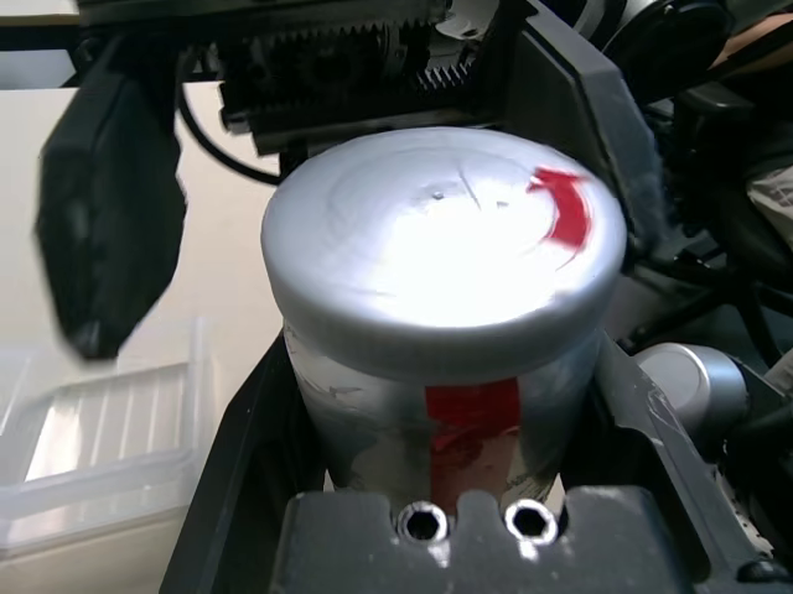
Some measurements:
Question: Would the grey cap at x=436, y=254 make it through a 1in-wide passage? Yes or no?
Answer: no

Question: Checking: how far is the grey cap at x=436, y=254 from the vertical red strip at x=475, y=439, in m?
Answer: About 0.031m apart.

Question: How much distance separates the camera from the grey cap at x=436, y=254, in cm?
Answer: I'd estimate 7.6cm.

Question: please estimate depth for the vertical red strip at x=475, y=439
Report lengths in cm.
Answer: Close to 8.1cm.

